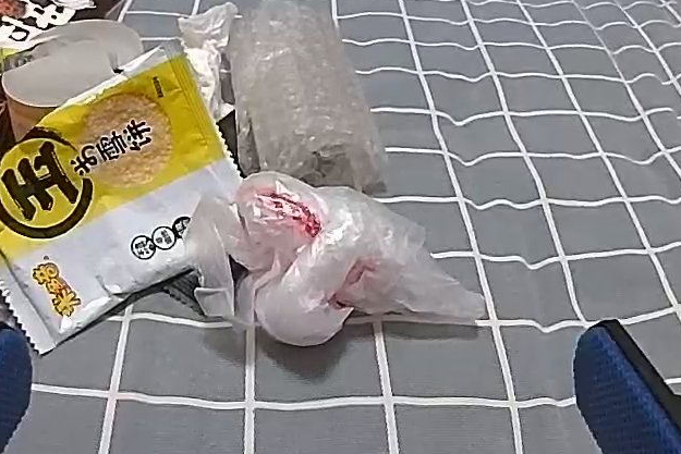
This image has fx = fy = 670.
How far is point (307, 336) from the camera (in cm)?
22.8
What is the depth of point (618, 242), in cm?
30.6
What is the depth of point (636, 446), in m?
0.084
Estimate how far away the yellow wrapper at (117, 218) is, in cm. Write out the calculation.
Actual size ≈ 8.0 cm
Edges: (55, 108), (155, 284)
Size in the image = √((155 − 55)² + (284 − 108)²) = 202 px
Depth = focal length × actual size / size in the image = 670 × 8.0 / 202 = 26.5 cm
